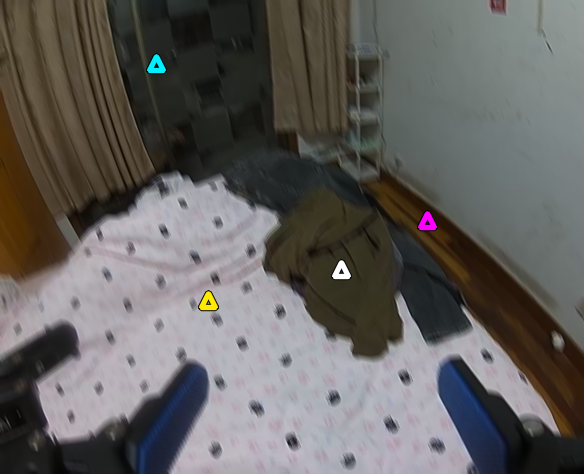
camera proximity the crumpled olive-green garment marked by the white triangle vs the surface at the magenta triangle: The crumpled olive-green garment marked by the white triangle.
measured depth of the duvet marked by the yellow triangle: 893 mm.
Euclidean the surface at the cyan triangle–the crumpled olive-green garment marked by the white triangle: 1740 mm.
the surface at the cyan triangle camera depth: 1595 mm.
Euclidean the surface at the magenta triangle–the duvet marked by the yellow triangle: 1472 mm.
